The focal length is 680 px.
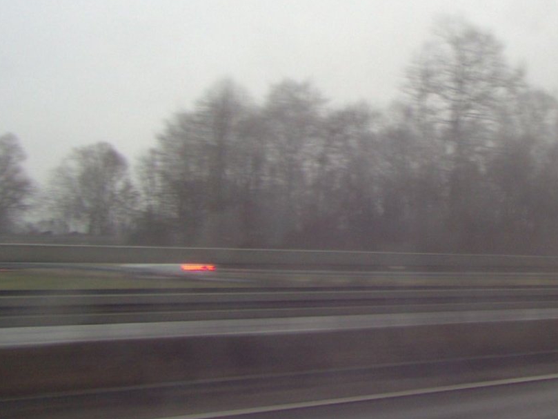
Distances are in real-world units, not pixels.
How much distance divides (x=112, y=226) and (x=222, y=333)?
6.42 feet

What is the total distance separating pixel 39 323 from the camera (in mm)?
7446

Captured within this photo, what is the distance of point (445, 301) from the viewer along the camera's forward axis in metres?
9.75

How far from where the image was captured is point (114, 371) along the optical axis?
7187 mm

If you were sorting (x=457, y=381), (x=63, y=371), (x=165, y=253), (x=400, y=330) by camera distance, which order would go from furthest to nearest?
(x=400, y=330) > (x=165, y=253) > (x=457, y=381) > (x=63, y=371)

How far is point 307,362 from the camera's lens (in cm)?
782

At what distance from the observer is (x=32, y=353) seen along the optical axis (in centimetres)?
768

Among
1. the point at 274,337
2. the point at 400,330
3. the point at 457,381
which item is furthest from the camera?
the point at 400,330

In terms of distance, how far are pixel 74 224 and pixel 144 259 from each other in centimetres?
84

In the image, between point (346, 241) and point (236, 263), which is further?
point (346, 241)

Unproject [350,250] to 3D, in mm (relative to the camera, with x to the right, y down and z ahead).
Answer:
(980, 532, 9229)

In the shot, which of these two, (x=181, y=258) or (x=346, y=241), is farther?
(x=346, y=241)

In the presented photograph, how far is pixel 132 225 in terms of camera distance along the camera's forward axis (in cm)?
798

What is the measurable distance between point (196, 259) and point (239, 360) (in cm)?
137

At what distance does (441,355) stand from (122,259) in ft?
13.4

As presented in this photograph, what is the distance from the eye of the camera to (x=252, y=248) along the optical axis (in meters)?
8.66

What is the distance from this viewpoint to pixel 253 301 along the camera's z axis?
8441mm

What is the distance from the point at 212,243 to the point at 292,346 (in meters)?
1.55

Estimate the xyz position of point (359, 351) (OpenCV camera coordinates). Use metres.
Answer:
(1.01, 1.69, 8.31)

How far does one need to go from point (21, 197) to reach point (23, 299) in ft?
3.35

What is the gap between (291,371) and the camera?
7.63 metres

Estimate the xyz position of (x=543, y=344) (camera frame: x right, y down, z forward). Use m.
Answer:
(3.82, 1.87, 9.32)
